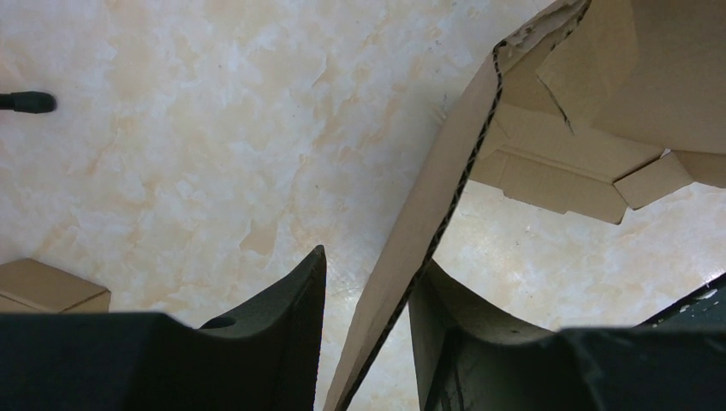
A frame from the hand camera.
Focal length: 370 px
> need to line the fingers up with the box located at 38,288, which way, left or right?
Left, no doubt.
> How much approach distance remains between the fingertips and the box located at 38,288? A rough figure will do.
Close to 3 in.
